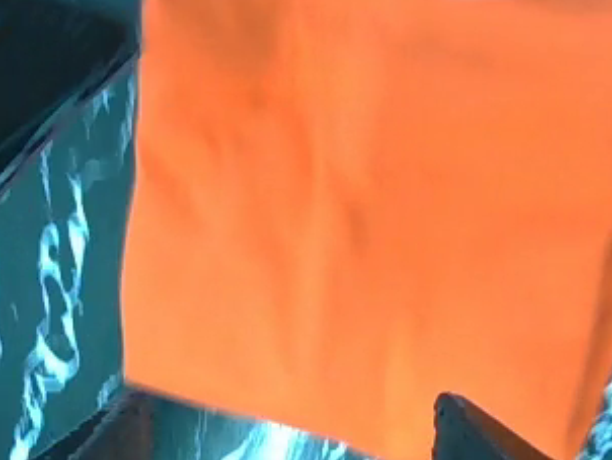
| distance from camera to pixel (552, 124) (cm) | 28 |
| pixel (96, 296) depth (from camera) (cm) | 38 |
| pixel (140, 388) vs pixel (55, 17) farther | pixel (140, 388) |
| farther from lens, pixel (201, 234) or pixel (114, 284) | pixel (114, 284) |
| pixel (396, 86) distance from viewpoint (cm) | 30 |
